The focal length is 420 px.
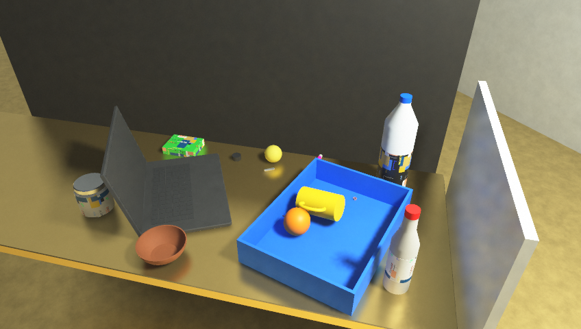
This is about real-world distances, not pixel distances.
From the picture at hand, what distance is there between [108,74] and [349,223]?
45.64 inches

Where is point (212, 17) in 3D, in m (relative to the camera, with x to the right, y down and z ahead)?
(-0.268, -0.503, 1.424)

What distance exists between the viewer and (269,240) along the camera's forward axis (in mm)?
1075

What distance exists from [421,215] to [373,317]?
37.6 cm

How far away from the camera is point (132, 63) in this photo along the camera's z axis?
1.607m

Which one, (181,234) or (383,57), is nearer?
(181,234)

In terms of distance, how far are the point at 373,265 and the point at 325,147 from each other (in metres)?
0.731

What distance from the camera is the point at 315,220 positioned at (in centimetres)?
113.9

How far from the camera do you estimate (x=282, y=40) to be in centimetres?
141.0

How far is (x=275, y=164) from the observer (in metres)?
1.359

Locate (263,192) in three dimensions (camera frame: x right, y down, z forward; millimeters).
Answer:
(-81, 83, 1241)

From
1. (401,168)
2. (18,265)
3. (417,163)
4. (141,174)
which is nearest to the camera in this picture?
(401,168)

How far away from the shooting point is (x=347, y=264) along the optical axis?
1013mm

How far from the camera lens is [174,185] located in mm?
1244

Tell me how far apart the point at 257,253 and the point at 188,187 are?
382 mm

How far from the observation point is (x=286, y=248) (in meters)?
1.054

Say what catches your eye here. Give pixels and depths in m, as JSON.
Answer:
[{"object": "mug", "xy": [320, 203], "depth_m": 1.084}, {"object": "laptop", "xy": [163, 185], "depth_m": 1.244}, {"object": "bottle", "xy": [403, 253], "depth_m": 0.869}, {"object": "box", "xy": [183, 146], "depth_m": 1.394}]

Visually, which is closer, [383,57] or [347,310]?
[347,310]
